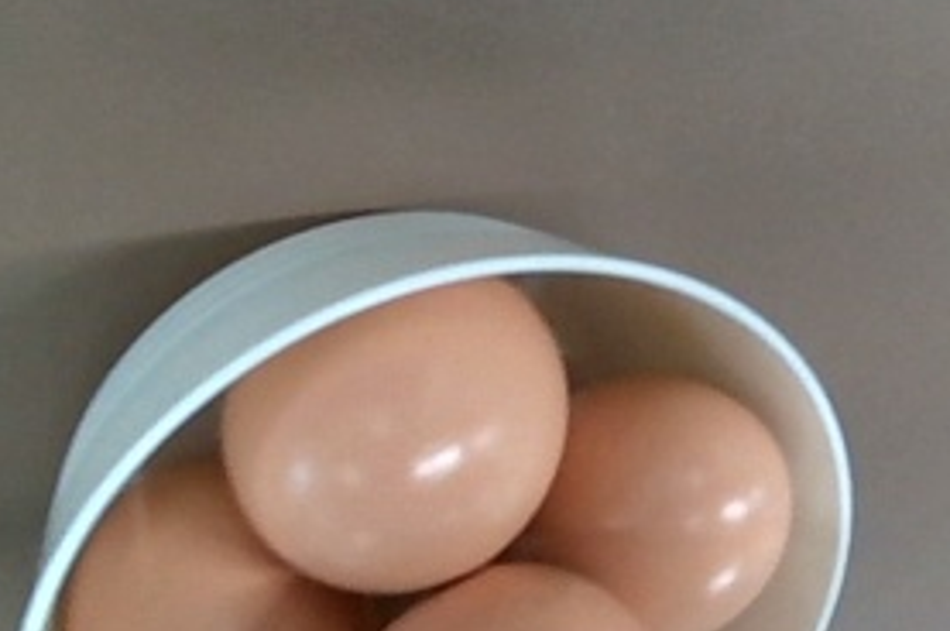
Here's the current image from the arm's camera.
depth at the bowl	19 cm
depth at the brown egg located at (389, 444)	15 cm
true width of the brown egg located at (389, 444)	4 cm
